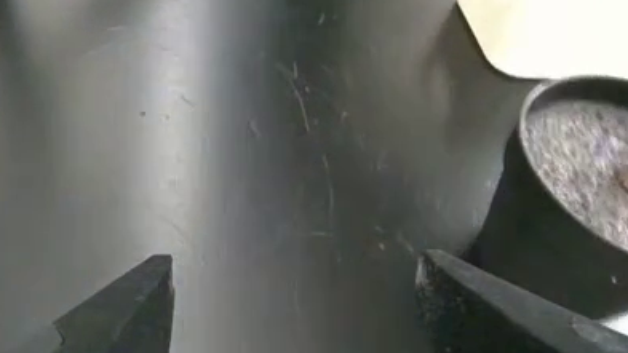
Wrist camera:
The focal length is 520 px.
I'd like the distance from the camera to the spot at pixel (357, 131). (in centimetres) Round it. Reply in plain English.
In this image, the depth of the spot at pixel (357, 131) is roughly 38 cm.
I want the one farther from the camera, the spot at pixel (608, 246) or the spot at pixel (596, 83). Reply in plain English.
Measured from the camera, the farther of the spot at pixel (608, 246) and the spot at pixel (596, 83) is the spot at pixel (596, 83).
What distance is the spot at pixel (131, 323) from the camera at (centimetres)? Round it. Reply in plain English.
From the viewpoint of this photo, the spot at pixel (131, 323) is 7 cm away.
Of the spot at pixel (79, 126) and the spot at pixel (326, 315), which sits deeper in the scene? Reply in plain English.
Between the spot at pixel (326, 315) and the spot at pixel (79, 126), the one that lies farther from the camera is the spot at pixel (79, 126).
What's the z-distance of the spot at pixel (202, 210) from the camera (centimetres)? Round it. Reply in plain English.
The spot at pixel (202, 210) has a depth from the camera of 31 cm.
